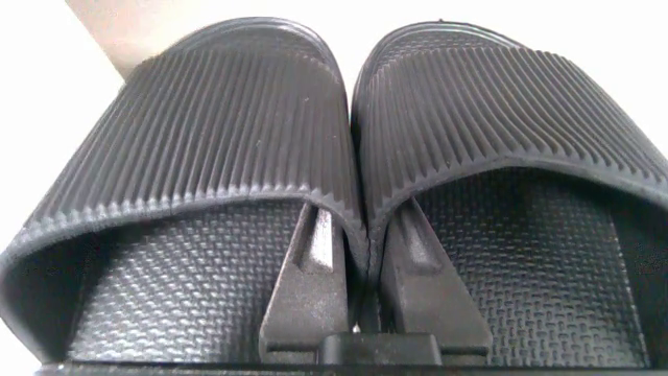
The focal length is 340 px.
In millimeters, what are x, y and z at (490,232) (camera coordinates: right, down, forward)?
(54, 15, 116)

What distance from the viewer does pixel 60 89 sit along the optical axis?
19.8cm

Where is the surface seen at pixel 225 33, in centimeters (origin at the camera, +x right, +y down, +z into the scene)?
(-4.4, -6.4, 14.1)

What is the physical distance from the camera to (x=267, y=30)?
0.143 m

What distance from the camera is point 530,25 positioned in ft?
0.834

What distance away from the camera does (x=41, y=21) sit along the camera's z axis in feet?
0.518

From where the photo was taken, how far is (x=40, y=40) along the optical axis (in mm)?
167

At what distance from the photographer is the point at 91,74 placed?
0.609ft

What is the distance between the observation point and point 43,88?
0.651 feet

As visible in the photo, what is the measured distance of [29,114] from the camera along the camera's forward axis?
22.2 centimetres

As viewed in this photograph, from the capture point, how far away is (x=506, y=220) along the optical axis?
11.8 centimetres
